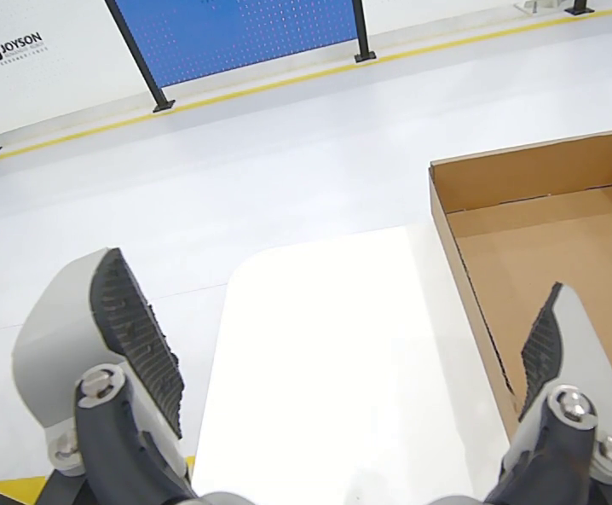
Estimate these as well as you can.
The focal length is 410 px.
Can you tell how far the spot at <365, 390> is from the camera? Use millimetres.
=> 328
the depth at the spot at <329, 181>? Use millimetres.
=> 1726
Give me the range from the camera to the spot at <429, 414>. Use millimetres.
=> 303
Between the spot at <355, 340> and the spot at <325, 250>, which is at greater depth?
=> spot at <325, 250>
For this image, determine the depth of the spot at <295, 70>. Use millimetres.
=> 2680
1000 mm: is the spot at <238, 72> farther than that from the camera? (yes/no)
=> yes
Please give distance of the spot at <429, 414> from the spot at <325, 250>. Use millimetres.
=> 207
